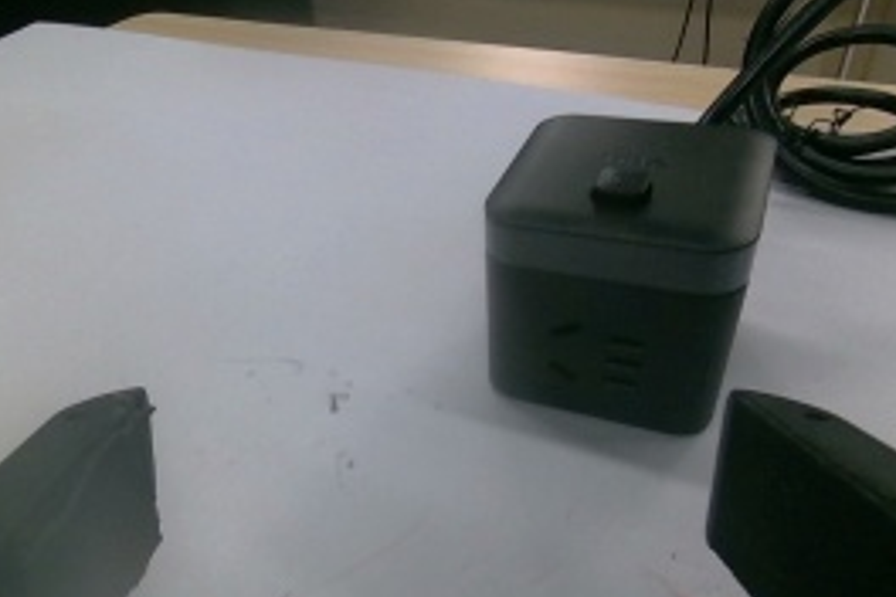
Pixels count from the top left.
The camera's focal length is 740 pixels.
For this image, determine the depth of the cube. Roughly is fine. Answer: 16 centimeters
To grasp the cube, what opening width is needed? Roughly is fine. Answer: 6 centimeters
